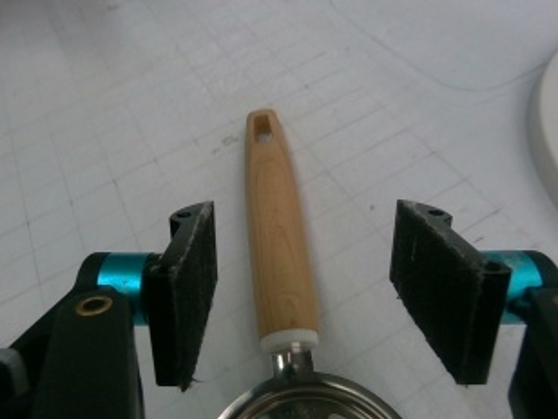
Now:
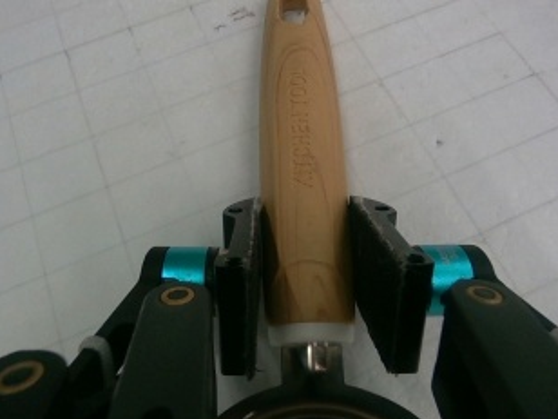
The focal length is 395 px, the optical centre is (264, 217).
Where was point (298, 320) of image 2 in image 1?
[277, 330]
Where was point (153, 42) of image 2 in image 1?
[171, 167]
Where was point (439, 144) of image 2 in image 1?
[371, 208]
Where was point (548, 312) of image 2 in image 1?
hidden
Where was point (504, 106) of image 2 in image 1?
[415, 176]
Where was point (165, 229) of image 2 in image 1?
hidden
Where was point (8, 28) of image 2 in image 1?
[74, 170]
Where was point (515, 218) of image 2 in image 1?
hidden
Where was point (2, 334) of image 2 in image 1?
hidden
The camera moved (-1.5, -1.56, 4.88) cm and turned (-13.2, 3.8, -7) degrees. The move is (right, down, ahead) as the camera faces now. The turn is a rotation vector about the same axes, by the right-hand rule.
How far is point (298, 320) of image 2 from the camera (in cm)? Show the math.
Same point in image 1: (277, 330)
Lens distortion: small
Without the rotation = (277, 330) rotated by (13.2, -3.8, 7) degrees = (243, 235)
Parallax in y = 235 - 320 = -85 px
Pixels from centre = 235 - 217 = 18 px
Depth = (focal length · move down - pixels from centre · move ahead) / parallax = (395 · (-1.56) - 18 · 4.88) / (-85) = (-616.2 - 87.84) / (-85) = -704.04 / (-85) = 8.3 cm
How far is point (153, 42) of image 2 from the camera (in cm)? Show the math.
Same point in image 1: (171, 167)
Lens distortion: small
Without the rotation = (171, 167) rotated by (13.2, -3.8, 7) degrees = (149, 54)
Parallax in y = 54 - 42 = 12 px
Pixels from centre = 54 - 217 = -163 px
Depth = (focal length · move down - pixels from centre · move ahead) / parallax = (395 · (-1.56) - (-163) · 4.88) / 12 = (-616.2 - (-795.44)) / 12 = 179.24 / 12 = 14.9 cm
